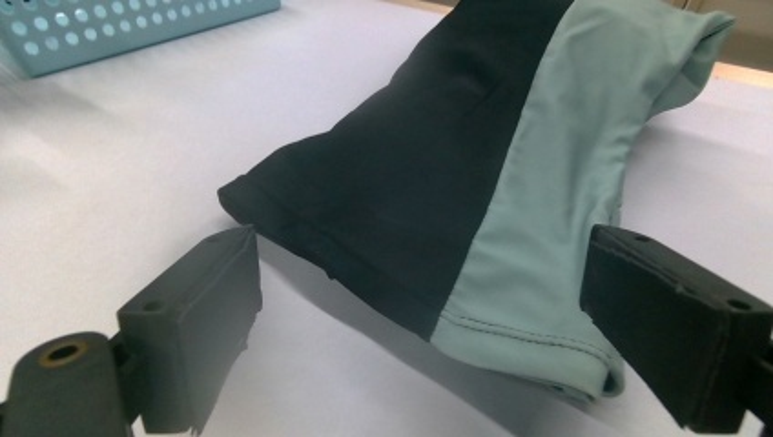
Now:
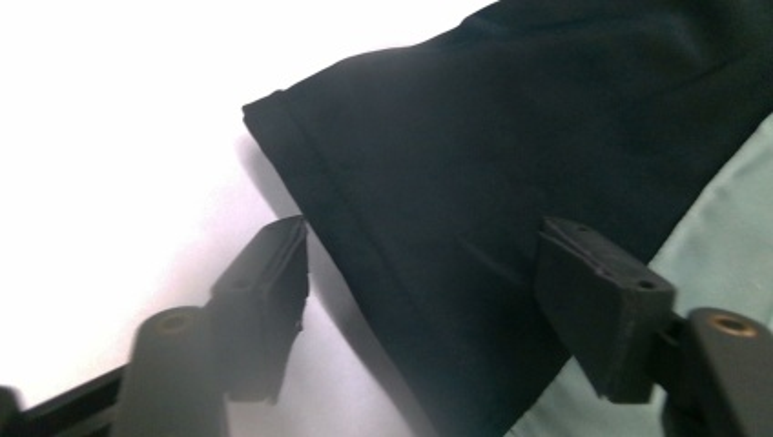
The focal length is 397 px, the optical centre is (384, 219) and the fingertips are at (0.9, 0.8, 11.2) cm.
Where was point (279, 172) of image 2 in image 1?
[250, 226]
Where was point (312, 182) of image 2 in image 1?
[276, 217]
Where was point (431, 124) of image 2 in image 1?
[343, 172]
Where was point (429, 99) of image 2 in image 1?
[338, 158]
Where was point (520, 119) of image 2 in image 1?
[397, 155]
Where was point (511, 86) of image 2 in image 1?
[386, 139]
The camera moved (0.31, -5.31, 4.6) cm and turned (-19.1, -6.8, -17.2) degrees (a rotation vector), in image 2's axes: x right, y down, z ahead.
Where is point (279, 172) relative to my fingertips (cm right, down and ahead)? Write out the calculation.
In image 1: (250, 226)
Lens distortion: small
Corrected for the turn = (250, 226) rotated by (19.1, 6.8, 17.2) degrees = (318, 58)
Parallax in y = 58 - 172 = -114 px
Pixels from centre = 58 - 219 = -161 px
Depth = (focal length * move down - pixels from centre * move ahead) / parallax = (397 * (-5.31) - (-161) * 4.6) / (-114) = (-2108.07 - (-740.6)) / (-114) = -1367.47 / (-114) = 12.0 cm
Right of the camera = (x - centre x) * depth / focal length = (279 - 384) * 12.0 / 397 = -3.2 cm
Down from the camera = (y - centre y) * depth / focal length = (172 - 219) * 12.0 / 397 = -1.4 cm
From the fingertips = (right, down, depth) - fingertips = (-3.2, -1.4, 12.0) - (0.9, 0.8, 11.2) = (-4.1, -2.2, 0.8) cm
Is that point where the fingertips would close? no
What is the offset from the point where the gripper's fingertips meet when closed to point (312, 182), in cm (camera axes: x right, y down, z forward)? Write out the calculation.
In image 1: (276, 217)
Lens distortion: small
Corrected for the turn = (276, 217) rotated by (19.1, 6.8, 17.2) degrees = (345, 56)
Parallax in y = 56 - 182 = -126 px
Pixels from centre = 56 - 219 = -163 px
Depth = (focal length * move down - pixels from centre * move ahead) / parallax = (397 * (-5.31) - (-163) * 4.6) / (-126) = (-2108.07 - (-749.8)) / (-126) = -1358.27 / (-126) = 10.8 cm
Right of the camera = (x - centre x) * depth / focal length = (312 - 384) * 10.8 / 397 = -2.0 cm
Down from the camera = (y - centre y) * depth / focal length = (182 - 219) * 10.8 / 397 = -1.0 cm
From the fingertips = (right, down, depth) - fingertips = (-2.0, -1.0, 10.8) - (0.9, 0.8, 11.2) = (-2.9, -1.8, -0.4) cm
Is that point where the fingertips would close? no
